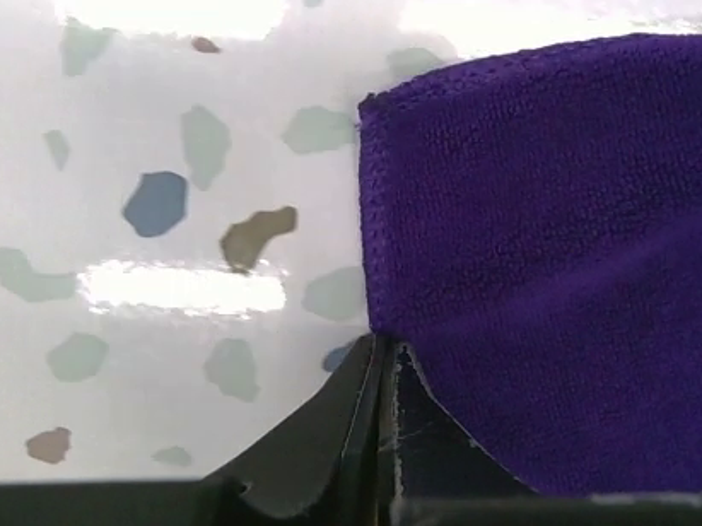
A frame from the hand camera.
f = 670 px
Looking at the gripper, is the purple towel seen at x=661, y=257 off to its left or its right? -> right
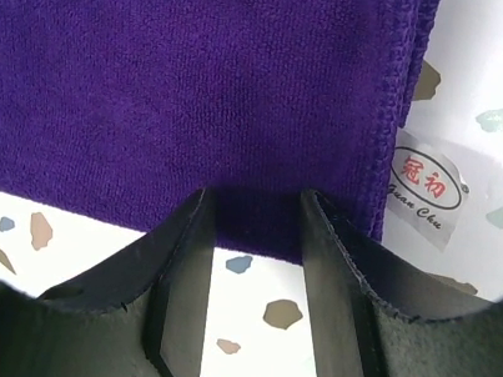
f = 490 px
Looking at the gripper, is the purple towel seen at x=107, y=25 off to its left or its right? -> left
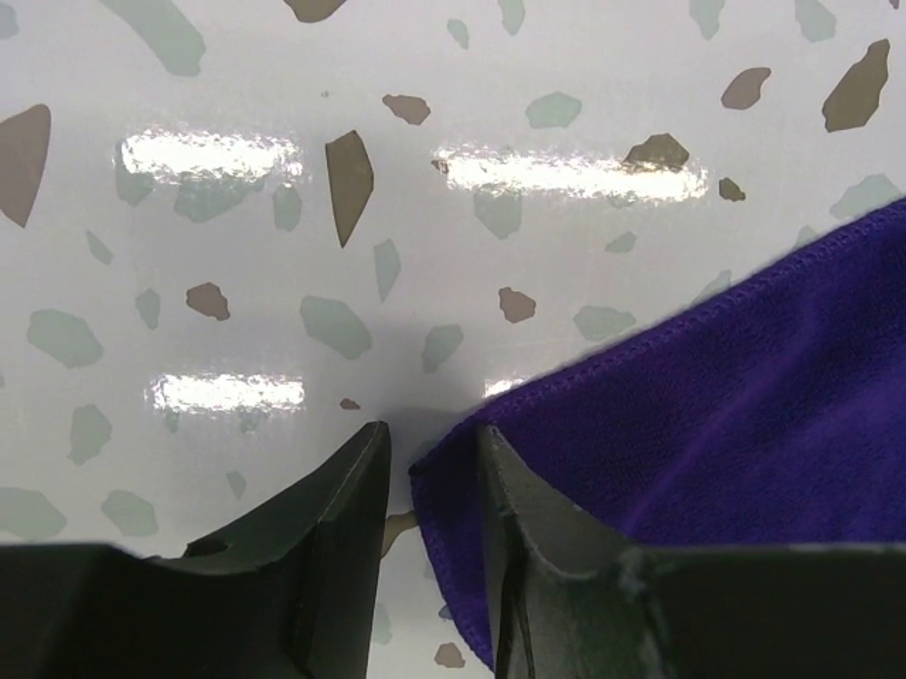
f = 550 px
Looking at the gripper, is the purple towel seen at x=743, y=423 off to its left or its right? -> right
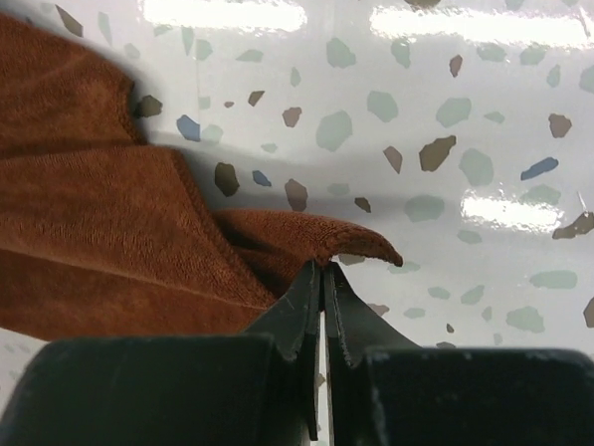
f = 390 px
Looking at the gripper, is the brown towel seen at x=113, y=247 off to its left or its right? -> left
